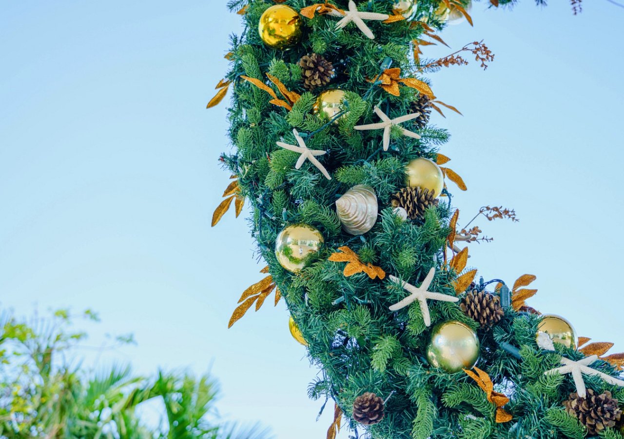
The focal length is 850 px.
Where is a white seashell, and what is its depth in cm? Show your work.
Location: (358, 209)
Edge pixels: (353, 234), (362, 184)
Span in the image = √((362 - 353)² + (234 - 184)²) = 51 px
True span ≈ 8.2 cm
Depth = focal length · true span / span in the image = 850 · 8.2 / 51 = 136.7 cm
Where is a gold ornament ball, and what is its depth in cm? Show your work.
Location: (453, 347)
Edge pixels: (429, 343), (478, 350)
Span in the image = √((478 - 429)² + (350 - 343)²) = 49 px
True span ≈ 7.6 cm
Depth = focal length · true span / span in the image = 850 · 7.6 / 49 = 131.8 cm
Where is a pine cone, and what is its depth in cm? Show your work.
Location: (414, 201)
Edge pixels: (392, 200), (438, 202)
Span in the image = √((438 - 392)² + (202 - 200)²) = 46 px
True span ≈ 7.6 cm
Depth = focal length · true span / span in the image = 850 · 7.6 / 46 = 140.4 cm
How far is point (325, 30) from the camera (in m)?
1.48
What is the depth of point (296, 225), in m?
1.40
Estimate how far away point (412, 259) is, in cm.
132.3
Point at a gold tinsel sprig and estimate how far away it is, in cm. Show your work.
Location: (255, 296)
Edge pixels: (227, 323), (273, 280)
Span in the image = √((273 - 227)² + (323 - 280)²) = 63 px
True span ≈ 11.2 cm
Depth = focal length · true span / span in the image = 850 · 11.2 / 63 = 151.1 cm
